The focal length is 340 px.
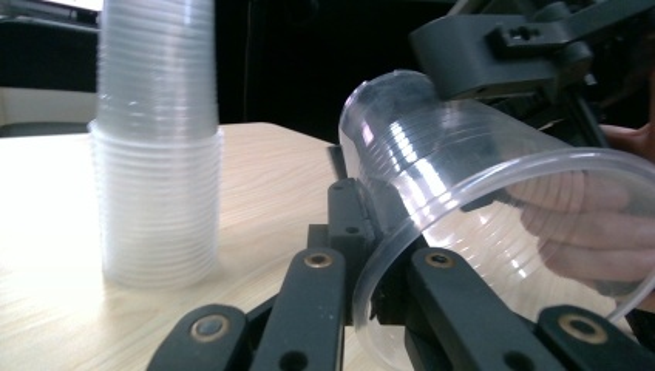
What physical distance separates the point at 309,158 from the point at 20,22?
78.5 cm

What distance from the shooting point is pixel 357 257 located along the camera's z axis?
0.257 ft

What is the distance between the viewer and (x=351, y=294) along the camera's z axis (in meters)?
0.08

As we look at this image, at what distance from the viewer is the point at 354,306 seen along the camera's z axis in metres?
0.08

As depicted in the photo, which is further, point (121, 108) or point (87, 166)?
point (87, 166)

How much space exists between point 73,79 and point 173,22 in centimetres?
93.1

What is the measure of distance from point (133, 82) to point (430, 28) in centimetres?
14.1

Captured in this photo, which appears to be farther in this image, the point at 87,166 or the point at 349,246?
the point at 87,166

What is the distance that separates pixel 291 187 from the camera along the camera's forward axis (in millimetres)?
393

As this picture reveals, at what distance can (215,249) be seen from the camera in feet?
0.76

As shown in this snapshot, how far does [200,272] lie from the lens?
8.59 inches

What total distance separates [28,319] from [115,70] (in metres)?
0.13

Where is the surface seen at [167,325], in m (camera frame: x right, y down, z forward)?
(-0.087, 0.076, 0.182)

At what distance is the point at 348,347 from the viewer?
188 mm

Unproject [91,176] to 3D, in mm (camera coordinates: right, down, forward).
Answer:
(-235, -9, 332)

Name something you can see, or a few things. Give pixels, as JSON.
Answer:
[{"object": "cup", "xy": [479, 192]}]

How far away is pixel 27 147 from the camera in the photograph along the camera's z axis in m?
0.37

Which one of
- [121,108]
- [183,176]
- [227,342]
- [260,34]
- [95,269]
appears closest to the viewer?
[227,342]
